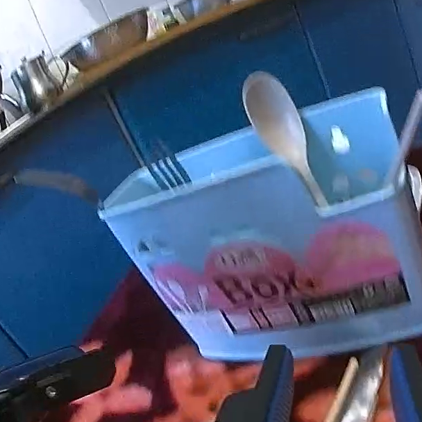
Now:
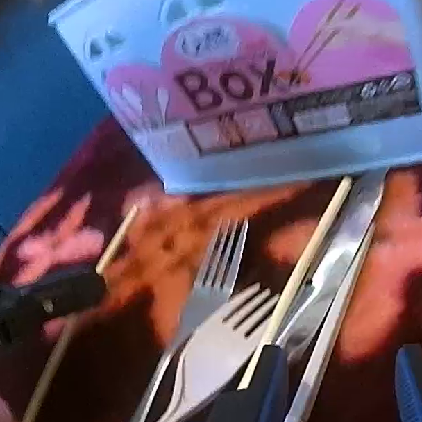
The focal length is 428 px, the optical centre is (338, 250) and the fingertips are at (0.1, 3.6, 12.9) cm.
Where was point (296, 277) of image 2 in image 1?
out of view
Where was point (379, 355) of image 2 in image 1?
out of view
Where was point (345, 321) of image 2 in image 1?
out of view
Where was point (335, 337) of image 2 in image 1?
out of view
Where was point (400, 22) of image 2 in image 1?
[390, 241]
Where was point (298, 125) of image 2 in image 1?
[314, 315]
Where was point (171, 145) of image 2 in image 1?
[210, 325]
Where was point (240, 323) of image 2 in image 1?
out of view
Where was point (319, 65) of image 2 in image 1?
[329, 275]
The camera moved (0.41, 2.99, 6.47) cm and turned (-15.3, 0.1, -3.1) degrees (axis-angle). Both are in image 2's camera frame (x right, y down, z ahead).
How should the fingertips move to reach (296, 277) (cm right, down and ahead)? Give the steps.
Same point in image 1: out of view, so can't triangulate
Estimated depth ≈ 16.7 cm
Right of the camera = (x − centre x) × depth ÷ focal length = (296 − 338) × 16.7 ÷ 428 = -1.6 cm
Down from the camera = (y − centre y) × depth ÷ focal length = (277 − 250) × 16.7 ÷ 428 = 1.1 cm
From the fingertips = (right, down, depth) − fingertips = (-1.6, 1.1, 16.7) − (0.1, 3.6, 12.9) = (-1.7, -2.5, 3.8) cm
Between the fingers? no
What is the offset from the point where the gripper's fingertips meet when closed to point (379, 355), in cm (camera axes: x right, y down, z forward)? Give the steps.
Same point in image 1: out of view, so can't triangulate
Estimated depth ≈ 14.3 cm
Right of the camera = (x − centre x) × depth ÷ focal length = (379 − 338) × 14.3 ÷ 428 = 1.4 cm
Down from the camera = (y − centre y) × depth ÷ focal length = (355 − 250) × 14.3 ÷ 428 = 3.5 cm
From the fingertips = (right, down, depth) − fingertips = (1.4, 3.5, 14.3) − (0.1, 3.6, 12.9) = (1.3, -0.1, 1.4) cm
Between the fingers? maybe
